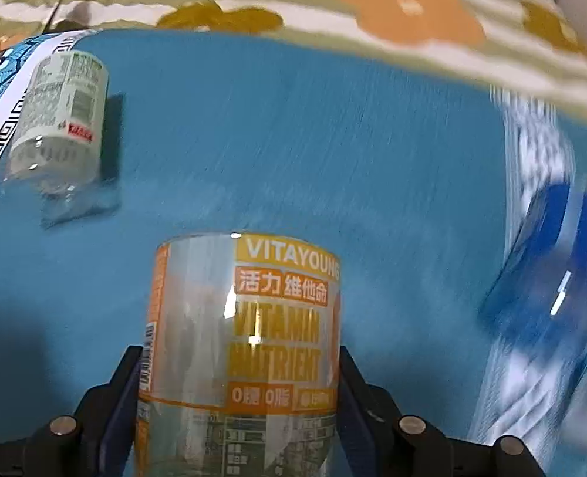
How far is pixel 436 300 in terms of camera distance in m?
0.190

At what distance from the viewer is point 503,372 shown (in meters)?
0.174

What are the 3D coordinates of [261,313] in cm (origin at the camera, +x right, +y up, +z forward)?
(-0.7, -1.8, 8.4)

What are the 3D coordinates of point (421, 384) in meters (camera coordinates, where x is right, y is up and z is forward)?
(0.071, -0.076, 0.174)

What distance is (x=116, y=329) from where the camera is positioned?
0.184 meters

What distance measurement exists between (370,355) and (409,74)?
20.7cm

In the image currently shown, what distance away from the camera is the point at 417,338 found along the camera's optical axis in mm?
183

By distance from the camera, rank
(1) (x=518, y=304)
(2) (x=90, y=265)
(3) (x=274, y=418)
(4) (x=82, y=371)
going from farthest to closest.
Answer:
1. (2) (x=90, y=265)
2. (4) (x=82, y=371)
3. (1) (x=518, y=304)
4. (3) (x=274, y=418)

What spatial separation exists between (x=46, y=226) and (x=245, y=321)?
0.669ft

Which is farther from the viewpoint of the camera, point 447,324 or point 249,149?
point 249,149

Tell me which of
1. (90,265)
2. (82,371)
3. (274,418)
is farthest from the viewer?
(90,265)

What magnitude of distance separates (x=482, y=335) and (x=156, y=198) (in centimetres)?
21.3

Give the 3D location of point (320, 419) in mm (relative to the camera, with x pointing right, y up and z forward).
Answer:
(8, -47, 86)

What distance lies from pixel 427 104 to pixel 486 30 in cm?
51.5

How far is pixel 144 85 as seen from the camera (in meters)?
0.249

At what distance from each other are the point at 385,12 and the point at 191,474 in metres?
0.698

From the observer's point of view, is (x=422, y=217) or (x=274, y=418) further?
(x=422, y=217)

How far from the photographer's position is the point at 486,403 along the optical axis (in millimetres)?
168

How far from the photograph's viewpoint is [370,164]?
22.1 centimetres

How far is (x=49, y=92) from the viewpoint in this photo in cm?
17.3

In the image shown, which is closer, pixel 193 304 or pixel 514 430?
pixel 193 304

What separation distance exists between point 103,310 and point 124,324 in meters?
0.018

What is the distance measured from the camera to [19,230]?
20.7 cm
